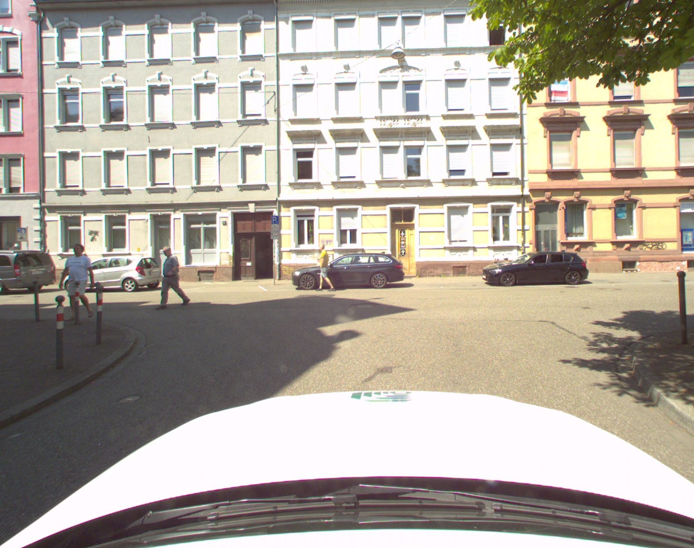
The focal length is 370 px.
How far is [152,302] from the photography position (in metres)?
13.2

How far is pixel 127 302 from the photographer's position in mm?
13345

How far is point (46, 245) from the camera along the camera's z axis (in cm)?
2249

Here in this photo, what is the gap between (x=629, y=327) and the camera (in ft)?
21.6

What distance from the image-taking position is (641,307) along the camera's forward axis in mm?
8485

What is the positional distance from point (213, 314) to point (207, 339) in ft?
10.5

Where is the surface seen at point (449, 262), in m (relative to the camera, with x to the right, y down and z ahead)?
(5.57, -0.61, 19.76)

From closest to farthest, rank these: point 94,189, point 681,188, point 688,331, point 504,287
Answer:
point 688,331 < point 504,287 < point 681,188 < point 94,189

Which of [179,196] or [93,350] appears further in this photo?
[179,196]

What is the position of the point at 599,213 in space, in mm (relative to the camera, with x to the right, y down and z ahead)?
(13450, -3198, 18741)

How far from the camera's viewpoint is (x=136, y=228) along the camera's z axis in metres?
21.8

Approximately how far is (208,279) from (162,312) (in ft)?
35.3

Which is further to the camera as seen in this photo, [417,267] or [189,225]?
[189,225]

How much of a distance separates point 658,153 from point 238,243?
23166mm

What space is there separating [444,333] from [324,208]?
14935mm

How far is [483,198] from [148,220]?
60.8ft

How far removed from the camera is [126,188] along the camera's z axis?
71.0 feet

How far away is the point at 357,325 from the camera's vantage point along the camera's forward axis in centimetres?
752

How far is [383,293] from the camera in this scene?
13127 mm

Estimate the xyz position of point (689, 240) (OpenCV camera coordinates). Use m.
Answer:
(18.45, -1.77, 18.60)

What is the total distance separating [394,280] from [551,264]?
6525 millimetres

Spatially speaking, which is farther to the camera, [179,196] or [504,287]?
[179,196]

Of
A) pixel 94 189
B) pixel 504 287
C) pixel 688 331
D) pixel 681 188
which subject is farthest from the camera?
pixel 94 189
